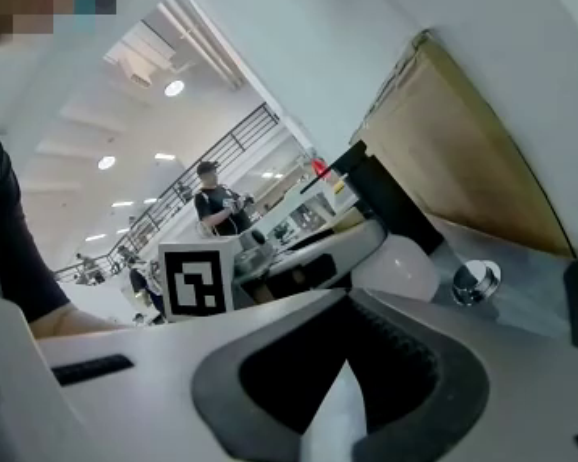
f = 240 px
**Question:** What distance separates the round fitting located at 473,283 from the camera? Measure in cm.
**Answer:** ~17.6 centimetres

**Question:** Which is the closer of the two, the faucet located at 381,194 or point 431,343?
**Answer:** Point 431,343

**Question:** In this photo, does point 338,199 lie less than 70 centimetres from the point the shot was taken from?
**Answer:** Nope

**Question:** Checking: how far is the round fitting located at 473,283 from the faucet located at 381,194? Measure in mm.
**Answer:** ~148 millimetres

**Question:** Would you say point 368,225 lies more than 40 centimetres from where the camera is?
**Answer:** Nope

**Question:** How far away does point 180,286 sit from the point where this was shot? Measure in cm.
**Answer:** ~20.0 centimetres

